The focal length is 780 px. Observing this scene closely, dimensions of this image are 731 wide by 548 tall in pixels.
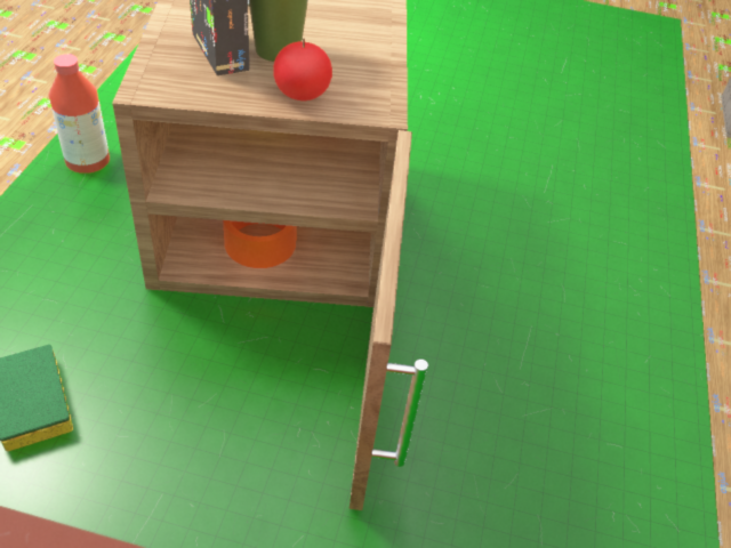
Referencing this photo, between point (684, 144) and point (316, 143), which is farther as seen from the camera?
point (684, 144)

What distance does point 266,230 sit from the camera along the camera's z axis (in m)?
1.051

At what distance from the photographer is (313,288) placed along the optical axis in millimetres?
985

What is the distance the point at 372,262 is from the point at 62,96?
482 mm

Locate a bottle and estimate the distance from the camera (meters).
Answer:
[78, 118], 1.059 meters

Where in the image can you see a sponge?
[31, 399]

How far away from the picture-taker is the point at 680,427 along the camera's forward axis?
90.7cm

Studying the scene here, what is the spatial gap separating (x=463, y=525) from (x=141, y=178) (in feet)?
1.658

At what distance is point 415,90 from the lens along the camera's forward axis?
1346mm

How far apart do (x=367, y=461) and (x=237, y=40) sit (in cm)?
44.9

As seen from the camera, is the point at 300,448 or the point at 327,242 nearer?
the point at 300,448

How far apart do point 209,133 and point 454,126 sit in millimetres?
465

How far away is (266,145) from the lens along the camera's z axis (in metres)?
0.967

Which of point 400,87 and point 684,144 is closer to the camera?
point 400,87

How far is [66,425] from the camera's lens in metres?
0.824

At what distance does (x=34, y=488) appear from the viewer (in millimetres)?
789

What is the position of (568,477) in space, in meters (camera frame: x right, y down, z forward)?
(0.221, 0.223, 0.849)

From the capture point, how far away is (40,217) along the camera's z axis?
3.466 feet

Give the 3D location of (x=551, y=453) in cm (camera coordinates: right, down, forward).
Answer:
(20.7, 20.1, 86.8)
